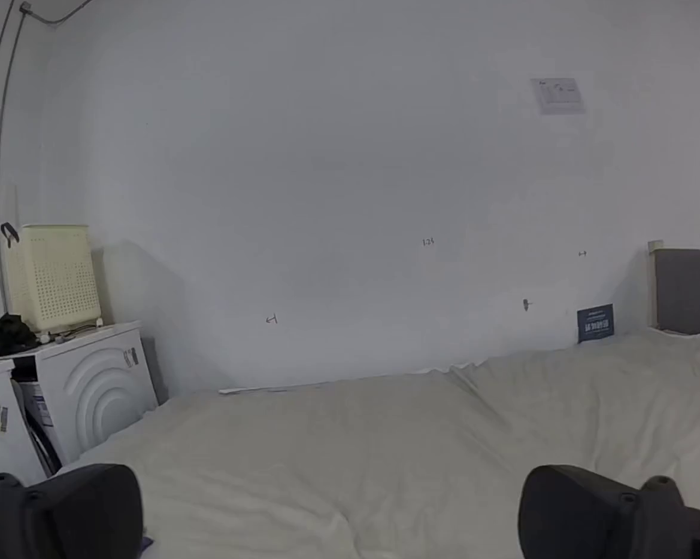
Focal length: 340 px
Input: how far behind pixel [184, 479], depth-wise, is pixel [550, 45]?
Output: 46.6 centimeters
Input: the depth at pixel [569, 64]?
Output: 107.7 centimeters
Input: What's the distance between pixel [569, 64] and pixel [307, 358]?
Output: 167.2 centimeters
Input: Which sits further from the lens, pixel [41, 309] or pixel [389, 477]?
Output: Pixel [41, 309]
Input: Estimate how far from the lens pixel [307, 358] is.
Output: 131.4 centimeters
